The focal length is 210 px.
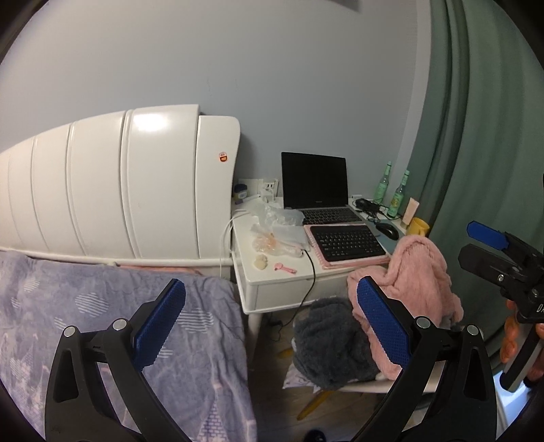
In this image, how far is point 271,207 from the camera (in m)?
0.67

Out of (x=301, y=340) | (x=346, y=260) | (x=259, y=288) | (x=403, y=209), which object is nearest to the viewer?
(x=301, y=340)

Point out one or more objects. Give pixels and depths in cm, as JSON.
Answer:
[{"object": "small pale crumpled scrap", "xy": [261, 262], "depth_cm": 52.0}, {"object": "white desk", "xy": [272, 275], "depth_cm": 49.8}]

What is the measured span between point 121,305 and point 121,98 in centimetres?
70.4

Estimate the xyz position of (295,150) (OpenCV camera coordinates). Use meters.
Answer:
(0.102, -0.281, 0.791)

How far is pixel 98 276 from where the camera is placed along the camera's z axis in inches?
21.60

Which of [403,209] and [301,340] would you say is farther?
[403,209]

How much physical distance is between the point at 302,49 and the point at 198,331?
101.1cm

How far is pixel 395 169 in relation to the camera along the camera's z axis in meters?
0.96

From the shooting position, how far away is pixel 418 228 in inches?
26.88

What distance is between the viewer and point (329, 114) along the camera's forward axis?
2.406ft

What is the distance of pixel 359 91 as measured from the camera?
0.69 metres

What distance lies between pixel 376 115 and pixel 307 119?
0.36 metres

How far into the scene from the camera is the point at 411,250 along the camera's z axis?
1.294ft

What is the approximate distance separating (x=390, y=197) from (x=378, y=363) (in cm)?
85.5

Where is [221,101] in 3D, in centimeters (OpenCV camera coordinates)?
(-16.2, -40.2, 61.1)

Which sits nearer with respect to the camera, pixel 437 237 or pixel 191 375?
pixel 191 375

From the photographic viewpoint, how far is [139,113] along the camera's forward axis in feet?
1.61
